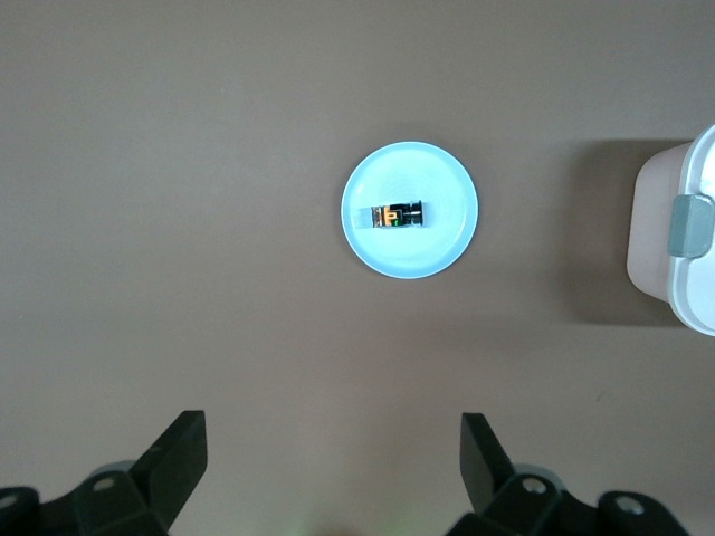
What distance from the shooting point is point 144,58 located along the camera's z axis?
0.595 m

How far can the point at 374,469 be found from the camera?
0.673 m

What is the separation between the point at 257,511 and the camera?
0.692 meters

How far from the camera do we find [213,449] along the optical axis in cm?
67.9

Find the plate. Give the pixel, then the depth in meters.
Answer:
(431, 252), 0.611 meters

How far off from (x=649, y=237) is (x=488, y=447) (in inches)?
20.72

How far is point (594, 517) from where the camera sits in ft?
0.327

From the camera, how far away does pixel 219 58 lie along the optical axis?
0.591 meters

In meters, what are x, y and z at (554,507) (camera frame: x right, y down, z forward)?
(0.044, 0.053, 0.097)

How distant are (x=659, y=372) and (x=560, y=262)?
225 mm

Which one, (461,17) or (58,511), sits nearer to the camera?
(58,511)

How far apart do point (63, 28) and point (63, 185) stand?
8.44 inches

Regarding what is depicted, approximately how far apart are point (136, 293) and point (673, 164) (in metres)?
0.726

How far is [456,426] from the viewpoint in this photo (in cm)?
65.7

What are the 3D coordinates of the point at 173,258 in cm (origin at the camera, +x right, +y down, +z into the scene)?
(-27.6, -2.1, 63.5)

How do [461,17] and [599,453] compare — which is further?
[599,453]

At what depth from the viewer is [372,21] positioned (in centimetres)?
57.6
